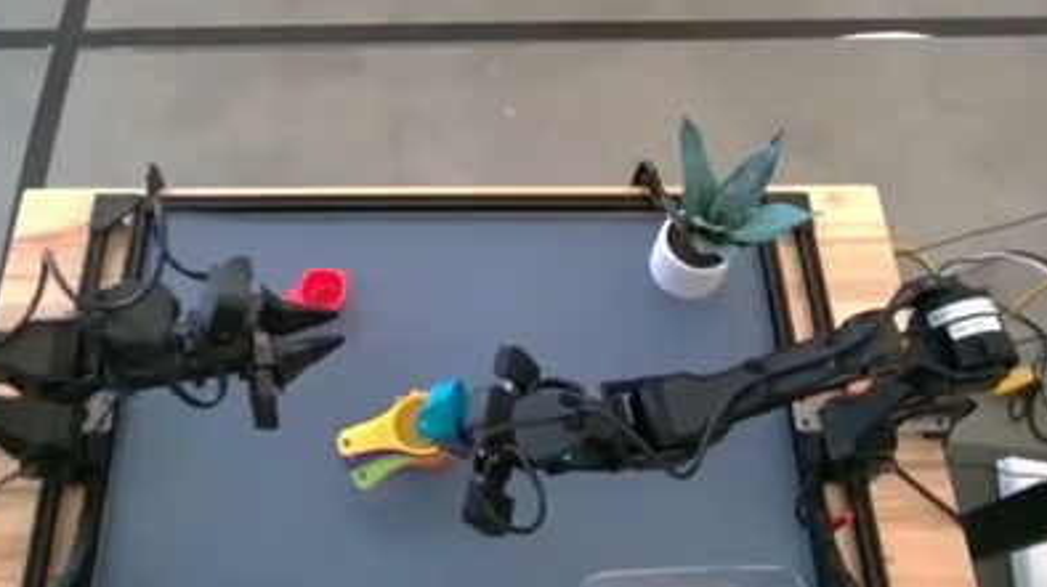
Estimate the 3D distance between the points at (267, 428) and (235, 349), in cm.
7.9
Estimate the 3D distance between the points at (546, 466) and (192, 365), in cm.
34.1
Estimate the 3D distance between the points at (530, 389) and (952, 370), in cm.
36.7
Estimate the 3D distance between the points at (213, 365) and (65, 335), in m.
0.134
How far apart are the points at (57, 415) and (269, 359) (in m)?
0.297
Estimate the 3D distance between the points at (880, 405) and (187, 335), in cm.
67.6
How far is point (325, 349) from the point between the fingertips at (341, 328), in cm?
3.1
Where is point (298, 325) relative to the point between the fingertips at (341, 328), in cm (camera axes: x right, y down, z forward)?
-4.3, -0.3, 0.7
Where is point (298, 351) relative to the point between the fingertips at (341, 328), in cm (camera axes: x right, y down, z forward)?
-3.6, 2.2, -4.1
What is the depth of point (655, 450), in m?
0.747
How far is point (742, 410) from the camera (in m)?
0.716
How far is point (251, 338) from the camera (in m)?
0.816
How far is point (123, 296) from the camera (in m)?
0.714
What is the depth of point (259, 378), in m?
0.752
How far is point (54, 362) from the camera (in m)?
0.754
